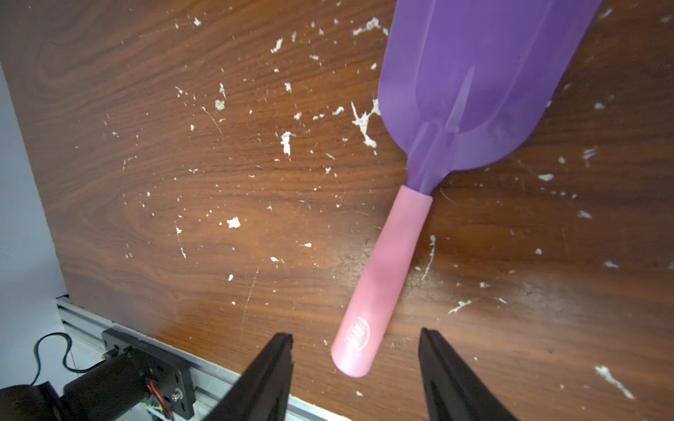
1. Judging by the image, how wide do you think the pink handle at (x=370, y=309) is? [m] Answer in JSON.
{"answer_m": 0.022}
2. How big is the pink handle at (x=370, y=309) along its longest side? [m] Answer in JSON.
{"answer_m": 0.103}
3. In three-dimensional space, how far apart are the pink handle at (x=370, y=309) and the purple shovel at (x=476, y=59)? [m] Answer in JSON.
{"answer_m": 0.123}
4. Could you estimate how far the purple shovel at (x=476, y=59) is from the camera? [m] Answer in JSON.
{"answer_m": 0.105}
